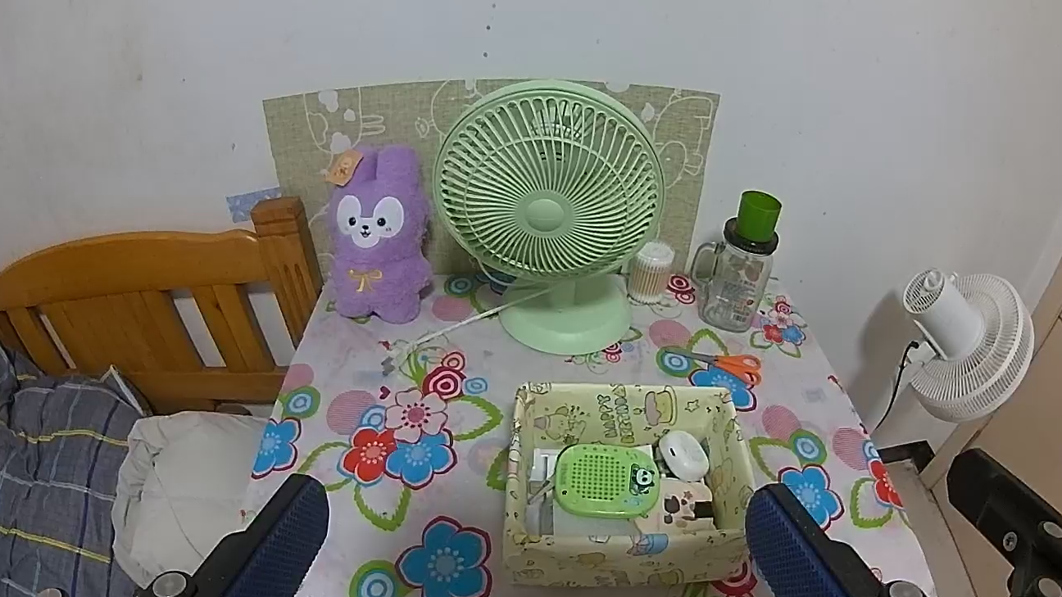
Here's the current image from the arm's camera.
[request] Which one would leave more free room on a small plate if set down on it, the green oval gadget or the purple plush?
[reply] the green oval gadget
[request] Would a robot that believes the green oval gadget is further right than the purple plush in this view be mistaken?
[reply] no
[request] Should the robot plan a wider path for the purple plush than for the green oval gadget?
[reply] yes
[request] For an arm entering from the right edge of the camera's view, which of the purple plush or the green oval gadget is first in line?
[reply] the green oval gadget
